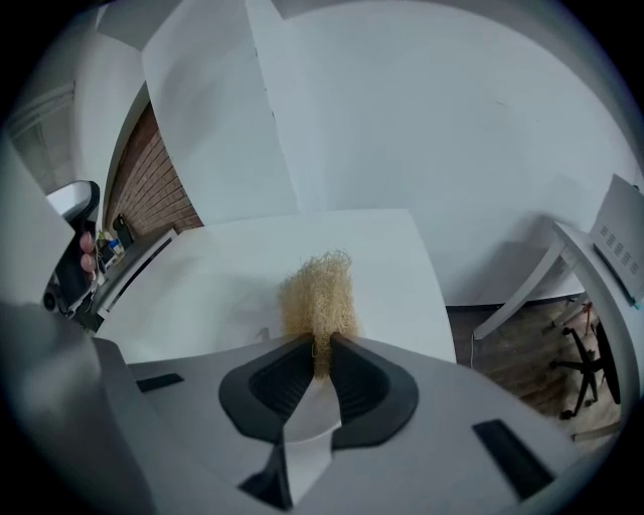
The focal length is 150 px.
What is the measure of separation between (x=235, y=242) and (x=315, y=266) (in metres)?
0.268

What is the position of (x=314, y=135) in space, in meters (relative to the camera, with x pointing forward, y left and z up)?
(0.342, 0.022, 0.328)

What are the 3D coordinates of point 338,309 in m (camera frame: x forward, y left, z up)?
(0.112, -0.012, -0.039)

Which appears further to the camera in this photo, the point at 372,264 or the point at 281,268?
the point at 281,268

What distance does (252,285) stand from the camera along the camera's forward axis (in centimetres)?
20.9

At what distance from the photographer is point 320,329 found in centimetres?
10.6

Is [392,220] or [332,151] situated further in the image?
[332,151]

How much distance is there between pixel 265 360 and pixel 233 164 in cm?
38.7

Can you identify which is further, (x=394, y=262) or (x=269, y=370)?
(x=394, y=262)

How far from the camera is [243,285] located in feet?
0.698

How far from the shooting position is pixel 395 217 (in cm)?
25.6

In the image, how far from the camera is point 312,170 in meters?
0.385

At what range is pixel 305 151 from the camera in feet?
1.106

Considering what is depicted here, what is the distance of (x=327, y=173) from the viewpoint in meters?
0.413

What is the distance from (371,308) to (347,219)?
18.0 cm

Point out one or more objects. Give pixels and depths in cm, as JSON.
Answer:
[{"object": "scrubber", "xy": [319, 294], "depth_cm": 11.2}]

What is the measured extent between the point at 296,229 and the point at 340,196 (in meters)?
0.238

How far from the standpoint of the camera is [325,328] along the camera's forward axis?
0.348 feet
